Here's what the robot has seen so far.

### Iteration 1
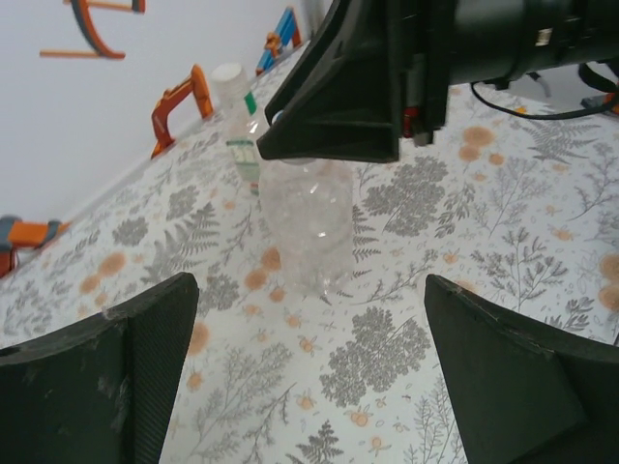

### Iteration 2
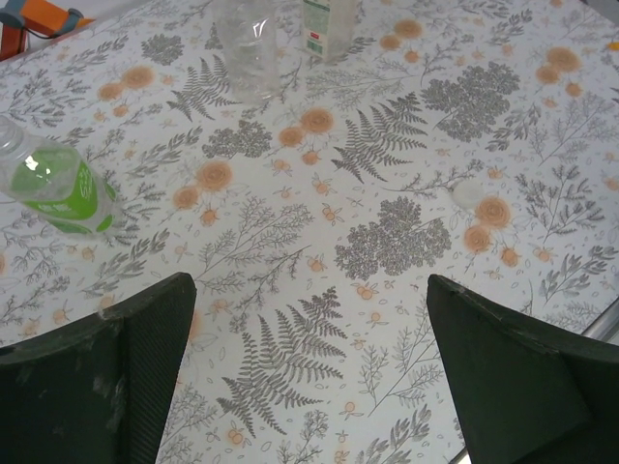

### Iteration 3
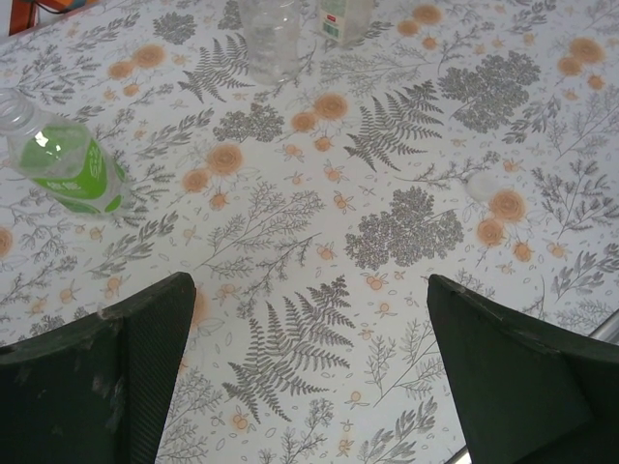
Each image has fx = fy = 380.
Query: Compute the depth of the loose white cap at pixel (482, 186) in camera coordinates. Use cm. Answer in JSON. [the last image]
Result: {"result_cm": 43.3}
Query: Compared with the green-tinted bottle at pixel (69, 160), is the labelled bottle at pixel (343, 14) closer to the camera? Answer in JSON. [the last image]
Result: {"result": false}

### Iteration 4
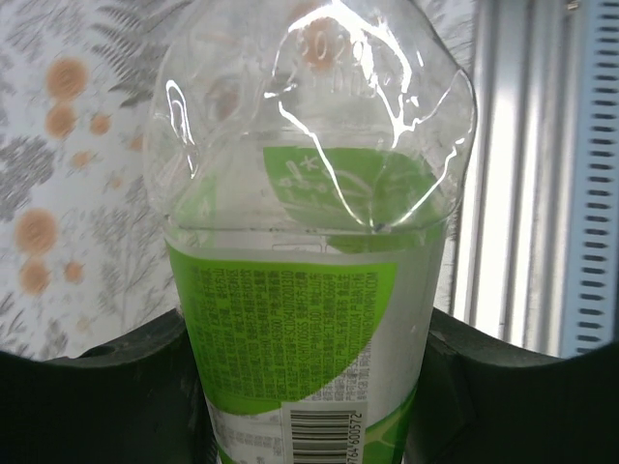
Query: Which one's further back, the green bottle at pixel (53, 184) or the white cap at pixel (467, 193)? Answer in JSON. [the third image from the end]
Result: {"result": "white cap"}
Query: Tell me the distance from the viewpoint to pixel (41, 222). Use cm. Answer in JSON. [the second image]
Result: {"result_cm": 42.3}
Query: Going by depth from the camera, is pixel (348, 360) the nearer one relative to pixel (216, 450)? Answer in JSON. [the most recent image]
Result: {"result": true}
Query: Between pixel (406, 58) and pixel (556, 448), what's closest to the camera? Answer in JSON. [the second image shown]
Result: {"result": "pixel (556, 448)"}
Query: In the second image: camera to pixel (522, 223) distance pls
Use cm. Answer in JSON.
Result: {"result_cm": 42.8}
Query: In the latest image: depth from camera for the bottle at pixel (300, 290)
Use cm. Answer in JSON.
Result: {"result_cm": 6.3}
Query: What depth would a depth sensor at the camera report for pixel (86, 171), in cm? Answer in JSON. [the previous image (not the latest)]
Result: {"result_cm": 33.2}
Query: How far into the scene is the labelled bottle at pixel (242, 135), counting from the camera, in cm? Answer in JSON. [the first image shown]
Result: {"result_cm": 48.7}
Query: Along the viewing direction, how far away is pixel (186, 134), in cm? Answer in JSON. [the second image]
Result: {"result_cm": 47.1}
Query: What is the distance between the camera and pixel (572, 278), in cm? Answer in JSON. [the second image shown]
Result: {"result_cm": 40.2}
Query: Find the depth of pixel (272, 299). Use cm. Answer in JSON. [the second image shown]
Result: {"result_cm": 39.2}
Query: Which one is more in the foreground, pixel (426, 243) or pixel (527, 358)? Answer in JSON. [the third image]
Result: {"result": "pixel (527, 358)"}
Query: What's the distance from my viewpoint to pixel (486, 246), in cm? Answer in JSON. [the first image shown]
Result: {"result_cm": 47.3}
